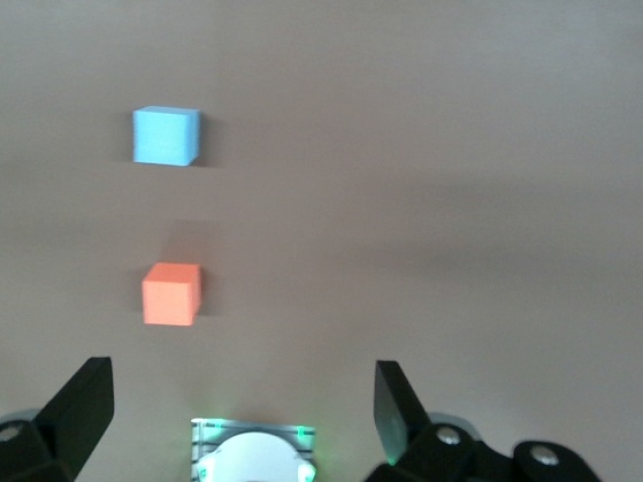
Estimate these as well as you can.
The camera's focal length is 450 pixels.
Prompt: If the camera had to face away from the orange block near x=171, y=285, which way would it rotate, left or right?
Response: right

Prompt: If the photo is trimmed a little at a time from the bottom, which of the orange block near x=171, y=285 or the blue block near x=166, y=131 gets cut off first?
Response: the orange block

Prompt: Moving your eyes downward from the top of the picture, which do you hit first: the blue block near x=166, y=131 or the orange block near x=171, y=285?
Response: the blue block

